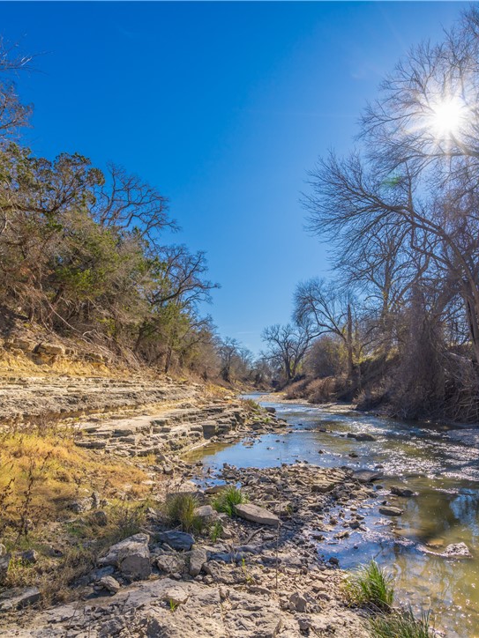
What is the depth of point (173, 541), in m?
3.920
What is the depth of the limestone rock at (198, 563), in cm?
352.9
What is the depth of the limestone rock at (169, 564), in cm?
339.8
